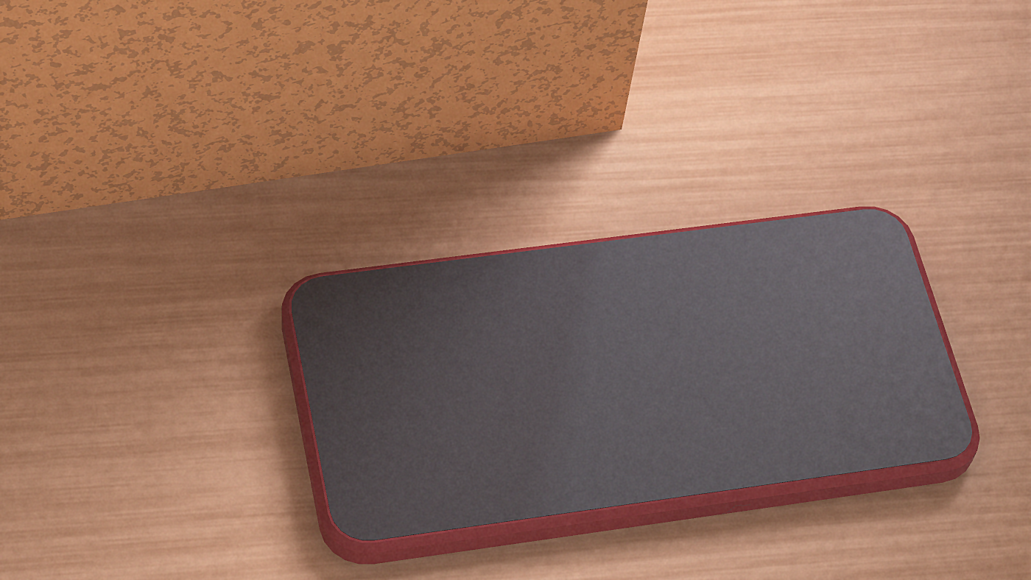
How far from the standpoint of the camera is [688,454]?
1.882 feet

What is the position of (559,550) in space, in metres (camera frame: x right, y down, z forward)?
(0.009, 0.054, 0.568)

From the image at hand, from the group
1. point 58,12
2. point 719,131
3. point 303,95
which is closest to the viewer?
point 58,12

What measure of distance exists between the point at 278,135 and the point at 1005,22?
18.0 centimetres

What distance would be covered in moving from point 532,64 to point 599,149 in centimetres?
3.5

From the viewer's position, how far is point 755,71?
2.103 feet

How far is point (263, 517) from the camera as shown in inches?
22.29

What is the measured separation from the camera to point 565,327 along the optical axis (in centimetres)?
58.8

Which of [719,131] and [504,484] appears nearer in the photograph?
[504,484]

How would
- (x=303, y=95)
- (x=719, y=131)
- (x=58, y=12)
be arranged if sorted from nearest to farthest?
(x=58, y=12)
(x=303, y=95)
(x=719, y=131)

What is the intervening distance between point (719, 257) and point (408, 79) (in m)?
0.078

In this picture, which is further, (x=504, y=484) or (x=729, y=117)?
(x=729, y=117)

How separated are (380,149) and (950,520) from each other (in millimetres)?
149

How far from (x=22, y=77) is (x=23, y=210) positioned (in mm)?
47

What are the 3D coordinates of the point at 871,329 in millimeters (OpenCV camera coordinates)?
(77, 9, 595)

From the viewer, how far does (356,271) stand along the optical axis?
0.591m

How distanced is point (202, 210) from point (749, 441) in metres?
0.131

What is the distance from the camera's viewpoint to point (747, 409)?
581 mm

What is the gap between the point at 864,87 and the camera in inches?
25.25

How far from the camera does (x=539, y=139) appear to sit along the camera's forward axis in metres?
0.624

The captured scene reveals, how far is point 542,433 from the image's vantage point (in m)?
0.573

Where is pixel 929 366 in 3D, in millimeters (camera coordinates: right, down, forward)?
(89, 16, 591)
